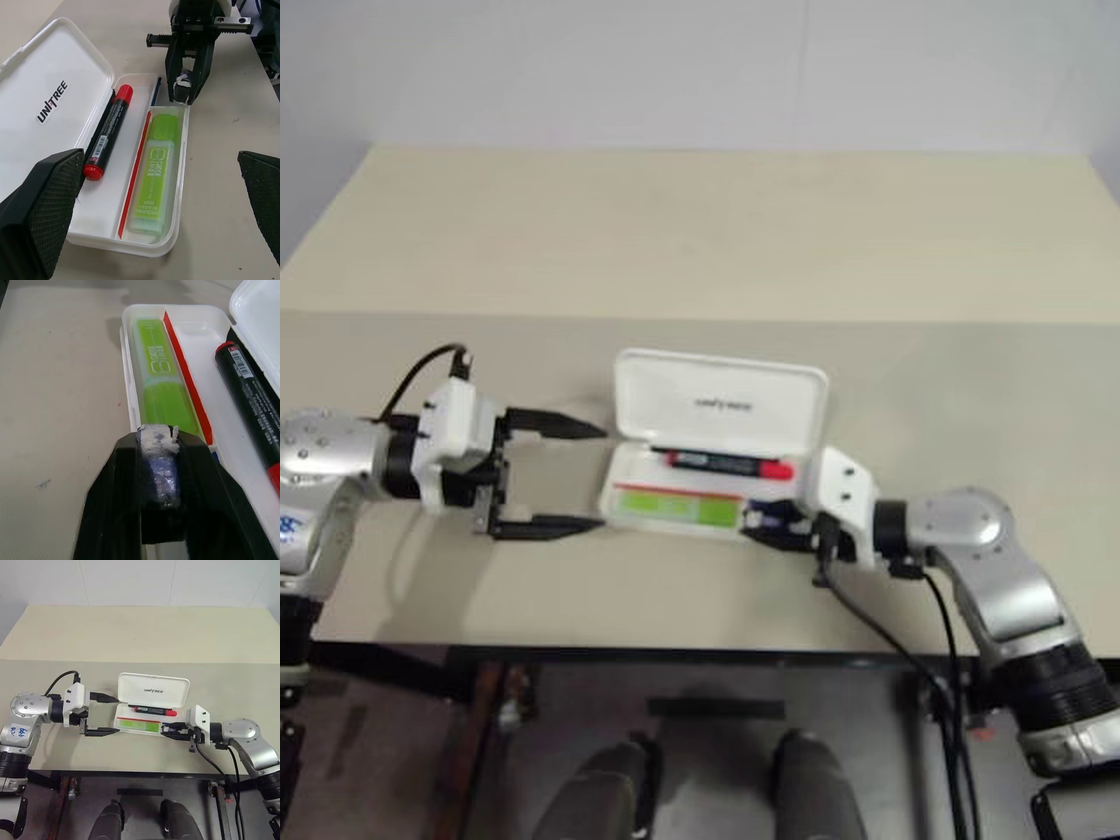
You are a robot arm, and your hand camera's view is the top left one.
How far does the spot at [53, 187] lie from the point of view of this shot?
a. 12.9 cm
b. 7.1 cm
b. 7.1 cm
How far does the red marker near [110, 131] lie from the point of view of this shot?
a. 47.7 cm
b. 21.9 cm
b. 21.9 cm
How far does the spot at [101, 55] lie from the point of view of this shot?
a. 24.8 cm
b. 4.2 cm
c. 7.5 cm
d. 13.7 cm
a. 24.8 cm
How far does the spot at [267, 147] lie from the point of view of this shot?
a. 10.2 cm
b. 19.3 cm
b. 19.3 cm
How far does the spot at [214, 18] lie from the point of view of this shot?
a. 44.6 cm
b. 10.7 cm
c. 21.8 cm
c. 21.8 cm
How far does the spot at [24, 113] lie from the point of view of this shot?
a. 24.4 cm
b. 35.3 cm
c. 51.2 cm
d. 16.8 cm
d. 16.8 cm
